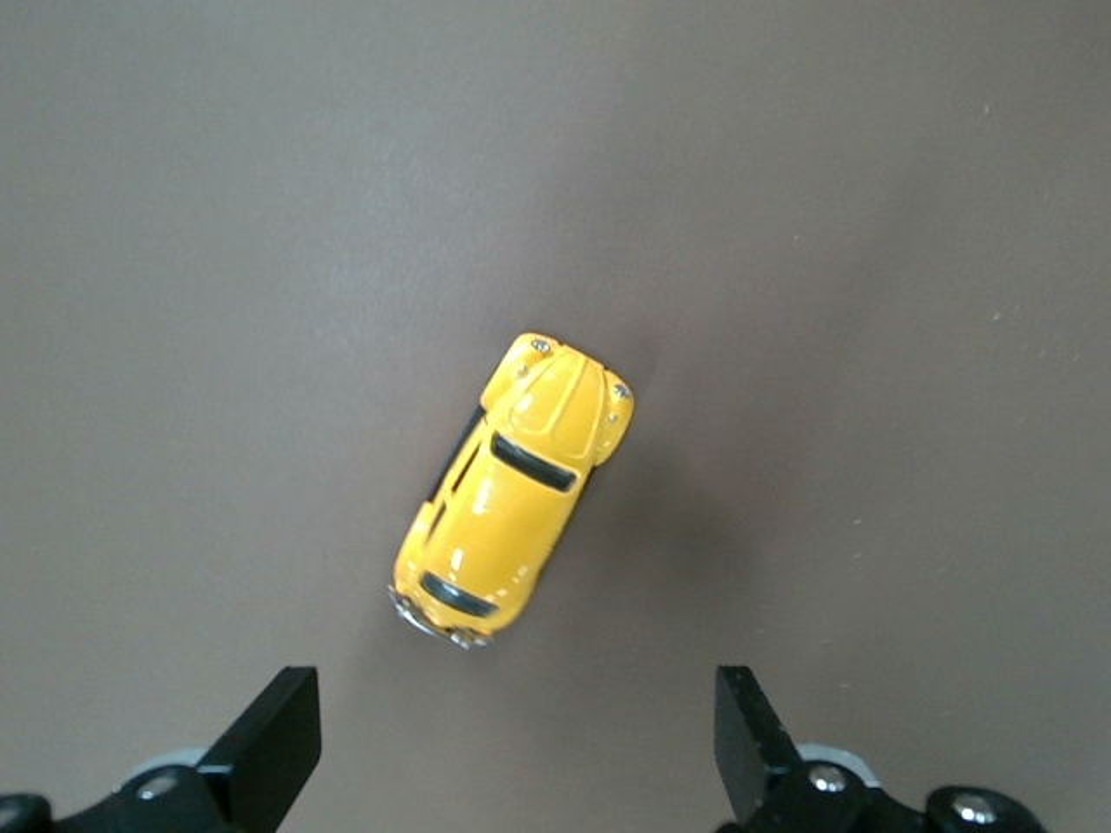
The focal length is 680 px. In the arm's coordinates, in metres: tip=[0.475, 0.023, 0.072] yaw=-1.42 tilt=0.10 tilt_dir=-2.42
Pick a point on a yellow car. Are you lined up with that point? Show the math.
Yellow car: at (511, 490)
Spot straight below the gripper: (519, 591)
Error right in the picture ≈ -0.002 m
Error up in the picture ≈ 0.034 m
Picture right, in the arm's axes = (cos(yaw), sin(yaw)) = (cos(-1.42), sin(-1.42)) = (0.150, -0.989)
Picture up, in the arm's axes = (-sin(yaw), cos(yaw)) = (0.989, 0.150)
Move = error right × picture right + error up × picture up = -0.002 × (0.150, -0.989) + 0.034 × (0.989, 0.150) = (0.033, 0.007) m
New position = tip + move = (0.475, 0.023) + (0.033, 0.007) = (0.508, 0.030) m
Distance to move = √(0.033² + 0.007²) = 0.034 m
Lined up (within 0.02 m)? 0.034 ≥ 0.02, so no
